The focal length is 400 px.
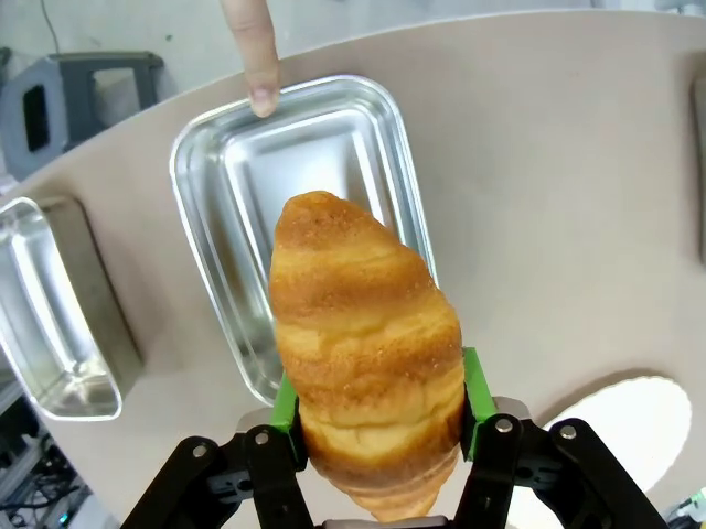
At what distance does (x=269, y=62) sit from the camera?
0.166 meters

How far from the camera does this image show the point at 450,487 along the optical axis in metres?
0.337

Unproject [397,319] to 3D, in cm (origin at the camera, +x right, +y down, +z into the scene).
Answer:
(1.2, 1.3, 10.7)

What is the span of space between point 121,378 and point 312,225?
0.251m

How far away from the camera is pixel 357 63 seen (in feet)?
0.743

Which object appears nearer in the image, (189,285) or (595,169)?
(595,169)

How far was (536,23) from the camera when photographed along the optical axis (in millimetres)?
207

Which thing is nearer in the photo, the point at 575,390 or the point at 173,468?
the point at 173,468

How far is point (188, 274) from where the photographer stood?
0.279 meters

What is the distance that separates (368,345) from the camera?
0.345 ft

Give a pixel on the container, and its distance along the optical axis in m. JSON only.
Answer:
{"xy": [210, 165], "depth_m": 0.233}

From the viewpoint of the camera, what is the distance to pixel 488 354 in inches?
11.32

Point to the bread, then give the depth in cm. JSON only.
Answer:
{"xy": [363, 354], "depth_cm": 10.5}

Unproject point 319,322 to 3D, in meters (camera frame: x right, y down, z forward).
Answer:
(-0.009, 0.014, 0.106)

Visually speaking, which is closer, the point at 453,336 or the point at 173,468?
the point at 173,468

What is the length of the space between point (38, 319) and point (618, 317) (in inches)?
20.24

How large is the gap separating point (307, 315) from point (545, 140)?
213 millimetres

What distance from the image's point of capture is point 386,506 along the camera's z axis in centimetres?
12.4

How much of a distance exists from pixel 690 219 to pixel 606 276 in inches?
3.78
